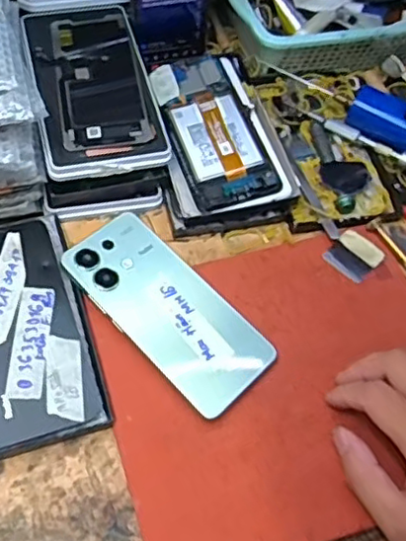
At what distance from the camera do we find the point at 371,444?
438 millimetres

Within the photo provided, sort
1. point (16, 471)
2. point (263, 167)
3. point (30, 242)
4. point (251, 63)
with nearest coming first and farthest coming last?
point (16, 471)
point (30, 242)
point (263, 167)
point (251, 63)

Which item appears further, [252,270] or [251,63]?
[251,63]

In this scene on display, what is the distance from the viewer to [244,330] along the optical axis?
1.536 ft

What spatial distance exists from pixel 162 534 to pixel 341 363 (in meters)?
0.17

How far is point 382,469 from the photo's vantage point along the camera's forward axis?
421 millimetres

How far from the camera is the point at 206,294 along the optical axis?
0.48 m

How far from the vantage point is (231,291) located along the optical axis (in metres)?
0.49

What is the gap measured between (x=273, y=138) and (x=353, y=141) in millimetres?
78

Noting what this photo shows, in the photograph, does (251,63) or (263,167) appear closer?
(263,167)

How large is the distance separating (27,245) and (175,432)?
0.17m

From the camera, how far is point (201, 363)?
17.59 inches

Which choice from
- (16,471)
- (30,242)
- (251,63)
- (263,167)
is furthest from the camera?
(251,63)

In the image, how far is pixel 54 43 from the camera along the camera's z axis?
52.3cm

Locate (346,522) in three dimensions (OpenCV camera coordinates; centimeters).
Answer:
(8.4, 14.9, 42.1)

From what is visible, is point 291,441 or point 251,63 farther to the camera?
point 251,63

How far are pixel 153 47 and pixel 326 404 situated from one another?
35.3cm

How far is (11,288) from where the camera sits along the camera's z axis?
446 mm

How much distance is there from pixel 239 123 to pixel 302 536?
0.31 meters

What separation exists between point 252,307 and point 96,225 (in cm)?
14.1

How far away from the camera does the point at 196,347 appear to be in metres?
0.45

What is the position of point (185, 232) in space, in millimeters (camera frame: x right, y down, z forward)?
(-15, -32, 515)

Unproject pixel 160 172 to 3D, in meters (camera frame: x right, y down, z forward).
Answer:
(-0.036, -0.082, 0.517)
